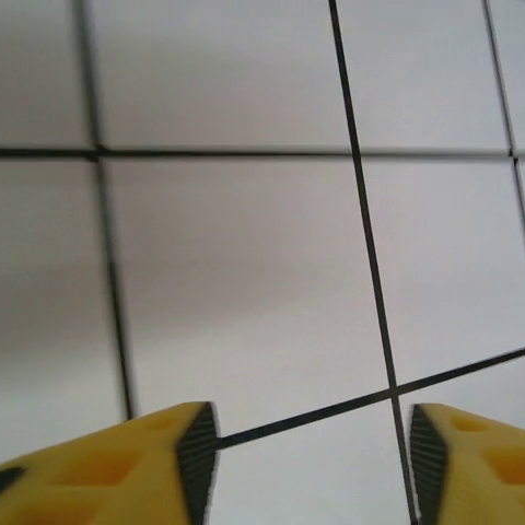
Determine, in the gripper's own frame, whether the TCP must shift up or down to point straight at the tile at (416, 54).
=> up
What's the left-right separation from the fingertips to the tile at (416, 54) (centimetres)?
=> right 5.0 centimetres
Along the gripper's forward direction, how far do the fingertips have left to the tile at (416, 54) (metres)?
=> 0.160 metres
